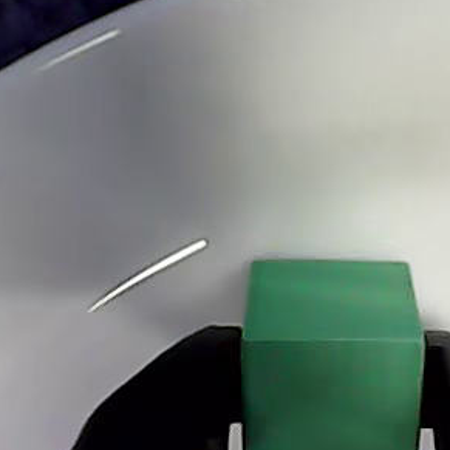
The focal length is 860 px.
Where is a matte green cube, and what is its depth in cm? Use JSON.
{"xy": [331, 344], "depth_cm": 9.5}
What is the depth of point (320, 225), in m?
0.109
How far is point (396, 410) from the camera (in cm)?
9.7
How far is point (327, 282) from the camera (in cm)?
10.5
